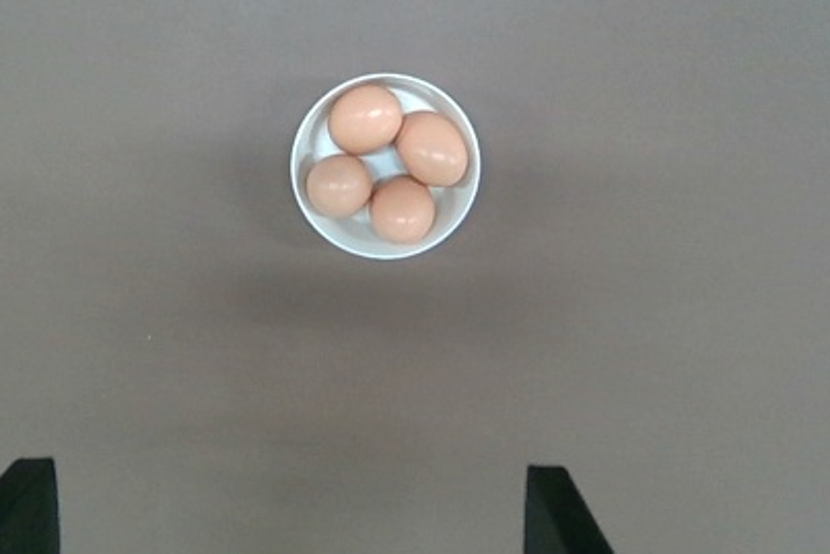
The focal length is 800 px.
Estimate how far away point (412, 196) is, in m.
0.509
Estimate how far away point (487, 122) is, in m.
0.544
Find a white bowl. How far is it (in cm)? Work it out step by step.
Position in the image: (353, 233)
Opposite edges: (291, 166), (478, 166)
Size in the image = 478 - 291 = 187 px
True size: about 12.0 cm
Depth = focal length * true size / size in the image = 800 * 12.0 / 187 = 51.3 cm
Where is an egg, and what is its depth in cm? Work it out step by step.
Position in the image: (367, 116)
Opposite edges: (339, 146), (392, 93)
Size in the image = sqrt((392 - 339)^2 + (146 - 93)^2) = 75 px
True size: about 4.7 cm
Depth = focal length * true size / size in the image = 800 * 4.7 / 75 = 50.1 cm
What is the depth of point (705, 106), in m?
0.540
